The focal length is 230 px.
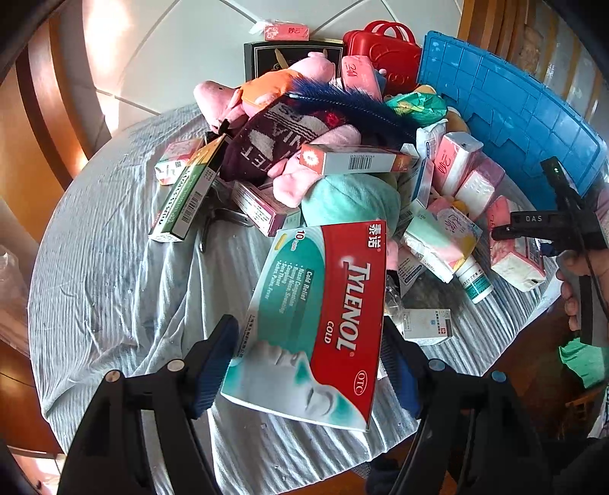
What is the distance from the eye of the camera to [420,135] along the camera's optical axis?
0.889ft

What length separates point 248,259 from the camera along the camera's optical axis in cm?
26.2

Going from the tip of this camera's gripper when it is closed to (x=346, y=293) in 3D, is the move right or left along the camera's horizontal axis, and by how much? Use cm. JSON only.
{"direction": "right", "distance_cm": 2.0}

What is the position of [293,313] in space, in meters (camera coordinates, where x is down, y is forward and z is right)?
(0.026, 0.107, -0.005)

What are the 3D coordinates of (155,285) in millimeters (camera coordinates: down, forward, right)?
(31, 231, -172)

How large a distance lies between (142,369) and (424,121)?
48.5 centimetres

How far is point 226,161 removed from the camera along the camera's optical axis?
9.57 inches

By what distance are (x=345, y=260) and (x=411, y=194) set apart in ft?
0.623

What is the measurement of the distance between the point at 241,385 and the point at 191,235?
0.723 feet

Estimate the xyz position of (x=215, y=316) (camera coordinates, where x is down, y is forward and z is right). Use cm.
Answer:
(5.7, 21.6, -8.8)

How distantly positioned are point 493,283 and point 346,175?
0.264 metres

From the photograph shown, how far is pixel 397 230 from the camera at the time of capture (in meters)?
0.240

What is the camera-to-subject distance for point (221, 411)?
0.164 metres

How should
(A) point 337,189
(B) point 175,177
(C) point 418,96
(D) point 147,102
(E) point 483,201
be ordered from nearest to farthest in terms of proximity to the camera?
(A) point 337,189
(C) point 418,96
(E) point 483,201
(B) point 175,177
(D) point 147,102

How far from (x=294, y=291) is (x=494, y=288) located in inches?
12.37

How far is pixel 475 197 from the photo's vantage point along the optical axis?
0.905ft

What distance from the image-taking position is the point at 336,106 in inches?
10.15

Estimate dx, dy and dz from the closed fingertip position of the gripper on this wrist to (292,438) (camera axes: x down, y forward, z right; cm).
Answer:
(12.5, 3.3, -1.0)

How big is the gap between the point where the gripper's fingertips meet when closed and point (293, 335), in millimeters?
31

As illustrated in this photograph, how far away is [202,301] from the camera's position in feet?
0.717

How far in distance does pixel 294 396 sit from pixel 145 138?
0.660m

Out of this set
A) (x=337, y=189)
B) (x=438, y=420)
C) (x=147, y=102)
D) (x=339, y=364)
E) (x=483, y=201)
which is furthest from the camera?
(x=147, y=102)

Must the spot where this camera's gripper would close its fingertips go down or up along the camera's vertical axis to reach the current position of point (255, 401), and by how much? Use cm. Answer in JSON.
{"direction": "down", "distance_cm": 2.5}

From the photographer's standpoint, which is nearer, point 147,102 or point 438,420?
point 438,420

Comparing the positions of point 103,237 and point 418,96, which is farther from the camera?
point 103,237

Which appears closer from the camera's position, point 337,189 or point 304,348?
point 304,348

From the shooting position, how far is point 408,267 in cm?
24.1
